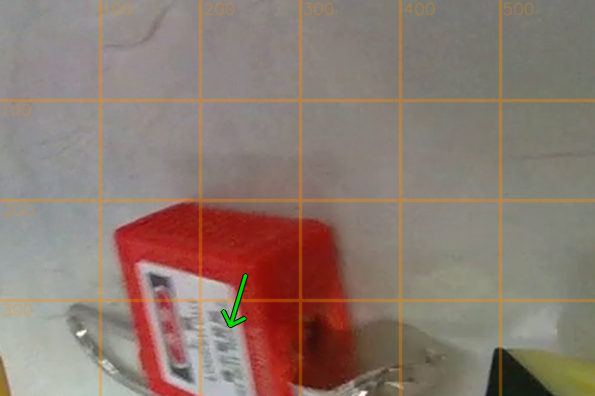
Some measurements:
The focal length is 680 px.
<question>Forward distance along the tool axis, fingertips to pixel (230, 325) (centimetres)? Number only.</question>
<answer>2.4</answer>
